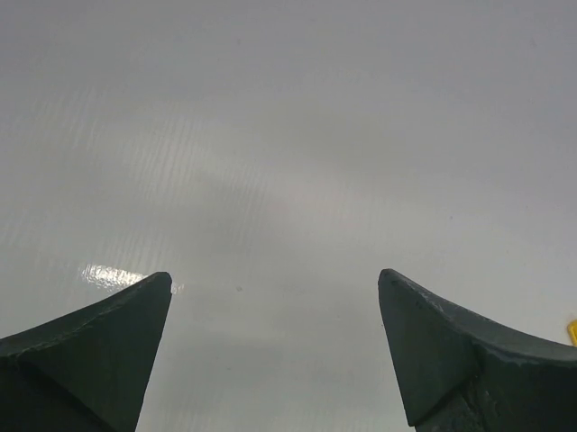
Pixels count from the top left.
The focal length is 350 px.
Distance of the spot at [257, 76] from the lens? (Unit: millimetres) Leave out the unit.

281

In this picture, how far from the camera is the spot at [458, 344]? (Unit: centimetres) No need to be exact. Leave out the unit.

8

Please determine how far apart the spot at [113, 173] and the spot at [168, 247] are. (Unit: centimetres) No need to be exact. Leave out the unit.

6

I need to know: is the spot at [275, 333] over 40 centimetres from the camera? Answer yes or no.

no

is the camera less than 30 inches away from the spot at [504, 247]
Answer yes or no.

yes

